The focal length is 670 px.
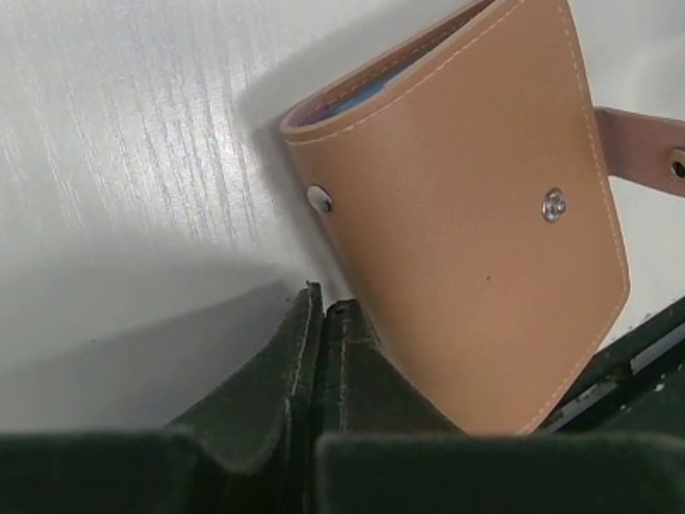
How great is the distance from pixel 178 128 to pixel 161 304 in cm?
3.6

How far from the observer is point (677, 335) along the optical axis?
0.271 meters

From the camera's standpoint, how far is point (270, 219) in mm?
145

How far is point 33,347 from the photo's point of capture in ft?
0.413

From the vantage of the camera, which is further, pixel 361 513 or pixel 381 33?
pixel 381 33

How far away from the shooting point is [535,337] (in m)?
0.172

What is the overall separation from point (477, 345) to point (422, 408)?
0.078m

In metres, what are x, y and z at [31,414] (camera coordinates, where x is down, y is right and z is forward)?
(0.030, -0.059, 0.129)

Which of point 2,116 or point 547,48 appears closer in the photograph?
point 2,116

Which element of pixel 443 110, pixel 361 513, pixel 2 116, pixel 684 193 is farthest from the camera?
pixel 684 193

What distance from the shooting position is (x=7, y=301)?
4.77 inches

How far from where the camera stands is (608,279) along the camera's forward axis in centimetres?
18.8

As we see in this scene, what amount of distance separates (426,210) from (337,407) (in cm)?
6.4

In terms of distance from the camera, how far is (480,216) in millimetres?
150

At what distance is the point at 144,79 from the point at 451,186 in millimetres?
65

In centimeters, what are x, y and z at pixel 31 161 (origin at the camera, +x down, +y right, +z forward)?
(-1.7, -5.4, 11.7)

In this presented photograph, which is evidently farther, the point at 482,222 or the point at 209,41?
the point at 482,222

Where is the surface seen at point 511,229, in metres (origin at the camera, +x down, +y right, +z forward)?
(-0.007, 0.040, 0.157)

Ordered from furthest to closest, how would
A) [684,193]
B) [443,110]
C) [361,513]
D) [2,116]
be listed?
[684,193]
[443,110]
[2,116]
[361,513]

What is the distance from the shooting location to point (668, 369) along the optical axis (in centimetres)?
26.5

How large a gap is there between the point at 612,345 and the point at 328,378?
0.180 m

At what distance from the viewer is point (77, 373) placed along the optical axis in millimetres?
132
